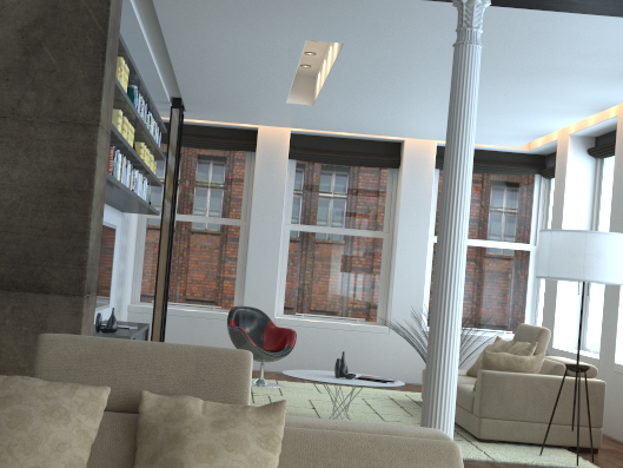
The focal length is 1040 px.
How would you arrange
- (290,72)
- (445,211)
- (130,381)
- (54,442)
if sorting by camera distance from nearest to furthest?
(54,442)
(130,381)
(445,211)
(290,72)

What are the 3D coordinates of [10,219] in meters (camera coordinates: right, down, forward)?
(-1.76, -0.08, 6.00)

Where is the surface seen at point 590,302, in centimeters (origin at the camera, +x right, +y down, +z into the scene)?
(299, 74, 1148)

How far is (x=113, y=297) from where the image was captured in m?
11.1

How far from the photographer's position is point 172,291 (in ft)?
43.0

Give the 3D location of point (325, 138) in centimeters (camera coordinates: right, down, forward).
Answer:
(17, -120, 1324)

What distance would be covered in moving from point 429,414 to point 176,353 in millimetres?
2469

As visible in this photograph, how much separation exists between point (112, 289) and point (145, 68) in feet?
8.40

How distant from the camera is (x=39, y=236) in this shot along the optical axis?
6.01 meters

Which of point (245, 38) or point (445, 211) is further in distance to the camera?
point (245, 38)

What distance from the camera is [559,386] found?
8.52m

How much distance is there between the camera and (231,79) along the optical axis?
9771mm

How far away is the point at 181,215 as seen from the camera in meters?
13.2

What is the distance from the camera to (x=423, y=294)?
42.7 ft

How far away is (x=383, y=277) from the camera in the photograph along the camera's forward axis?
43.7 feet

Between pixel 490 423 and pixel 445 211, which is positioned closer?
pixel 445 211

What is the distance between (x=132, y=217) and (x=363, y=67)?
456 cm

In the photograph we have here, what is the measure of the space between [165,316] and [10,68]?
242 inches

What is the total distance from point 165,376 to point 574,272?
15.3ft

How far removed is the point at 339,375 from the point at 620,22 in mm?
3556

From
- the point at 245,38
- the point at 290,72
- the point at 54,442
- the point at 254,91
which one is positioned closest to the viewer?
the point at 54,442

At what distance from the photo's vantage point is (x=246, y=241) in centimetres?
1320
